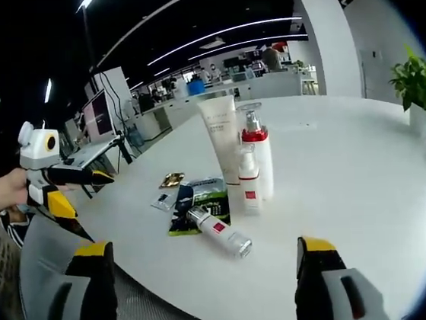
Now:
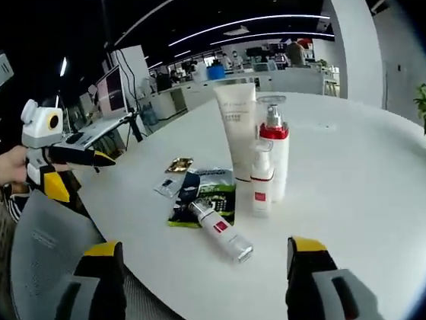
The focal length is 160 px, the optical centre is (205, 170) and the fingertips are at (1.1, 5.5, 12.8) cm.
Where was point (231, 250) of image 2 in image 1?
[231, 246]
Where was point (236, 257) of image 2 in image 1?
[238, 251]
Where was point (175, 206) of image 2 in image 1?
[173, 217]
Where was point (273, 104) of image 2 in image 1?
[251, 110]
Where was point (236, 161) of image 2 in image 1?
[224, 167]
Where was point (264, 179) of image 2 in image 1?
[251, 177]
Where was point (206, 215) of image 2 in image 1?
[204, 220]
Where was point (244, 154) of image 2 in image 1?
[230, 159]
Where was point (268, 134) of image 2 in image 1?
[249, 138]
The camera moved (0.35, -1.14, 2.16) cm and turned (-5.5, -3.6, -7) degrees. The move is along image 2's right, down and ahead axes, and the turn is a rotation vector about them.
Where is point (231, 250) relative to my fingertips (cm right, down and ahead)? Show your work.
Match in image 1: (231, 246)
Lens distortion: noticeable, but triangulation still works here
With the camera's turn undone = (231, 246) rotated by (5.5, 3.6, 7) degrees = (232, 232)
Shift in y = 232 − 250 = -18 px
Pixels from centre = 232 − 170 = 62 px
Depth = (focal length × move down − pixels from centre × move ahead) / shift = (160 × (-1.14) − 62 × 2.16) / (-18) = (-182.4 − 133.92) / (-18) = -316.32 / (-18) = 17.6 cm
Right of the camera ≈ 3.2 cm
Down from the camera ≈ 9.7 cm
From the fingertips = (right, down, depth) − fingertips = (3.2, 9.7, 17.6) − (1.1, 5.5, 12.8) = (2.1, 4.2, 4.8) cm
Between the fingers? no
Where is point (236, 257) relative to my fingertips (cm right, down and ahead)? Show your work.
Match in image 1: (238, 251)
Lens distortion: noticeable, but triangulation still works here
With the camera's turn undone = (238, 251) rotated by (5.5, 3.6, 7) degrees = (238, 237)
Shift in y = 237 − 257 = -20 px
Pixels from centre = 237 − 170 = 67 px
Depth = (focal length × move down − pixels from centre × move ahead) / shift = (160 × (-1.14) − 67 × 2.16) / (-20) = (-182.4 − 144.72) / (-20) = -327.12 / (-20) = 16.4 cm
Right of the camera ≈ 3.7 cm
Down from the camera ≈ 10.0 cm
From the fingertips = (right, down, depth) − fingertips = (3.7, 10.0, 16.4) − (1.1, 5.5, 12.8) = (2.6, 4.5, 3.6) cm
Between the fingers? no
